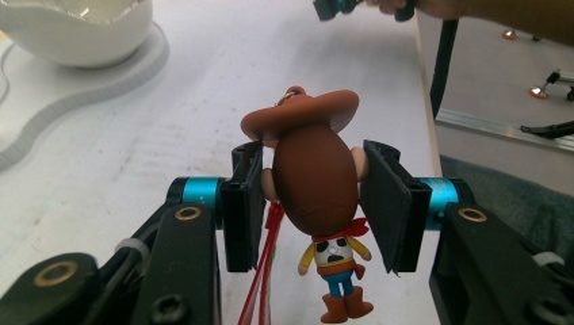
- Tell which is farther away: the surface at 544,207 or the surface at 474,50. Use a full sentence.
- Seen from the camera, of the surface at 544,207 and the surface at 474,50 the further one is the surface at 474,50.
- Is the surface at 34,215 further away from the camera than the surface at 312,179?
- yes
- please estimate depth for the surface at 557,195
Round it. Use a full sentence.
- The range from the camera to the surface at 557,195 is 31 cm.
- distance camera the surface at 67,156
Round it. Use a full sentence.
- Relative to the camera, the surface at 67,156 sits at a depth of 25 cm.
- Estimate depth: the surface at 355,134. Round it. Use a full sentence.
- The camera is separated from the surface at 355,134 by 28 cm.
